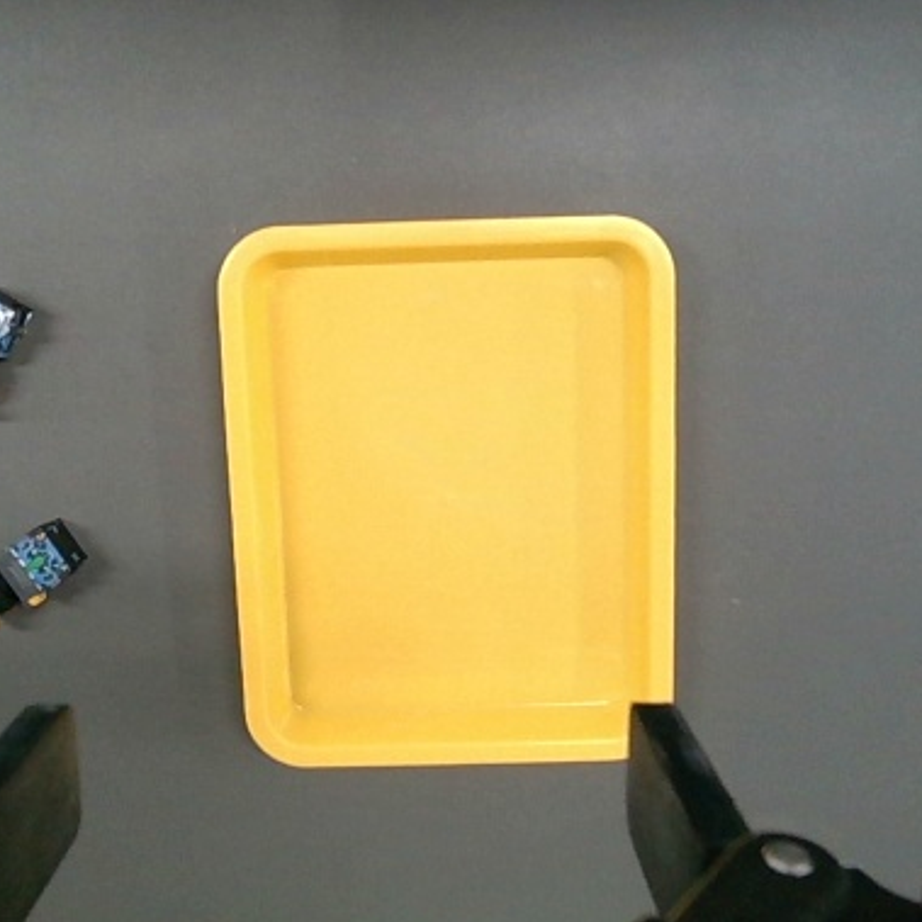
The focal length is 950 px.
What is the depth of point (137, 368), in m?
0.588
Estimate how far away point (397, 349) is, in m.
0.576
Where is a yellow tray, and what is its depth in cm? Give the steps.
Pixel: (451, 390)
Endpoints: (444, 223), (459, 763)
Apparent size = √((459 − 444)² + (763 − 223)²) = 540 px
Real size ≈ 33.0 cm
Distance from the camera = focal length × real size ÷ apparent size = 950 × 33.0 ÷ 540 = 58.1 cm
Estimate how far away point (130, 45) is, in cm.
55.9
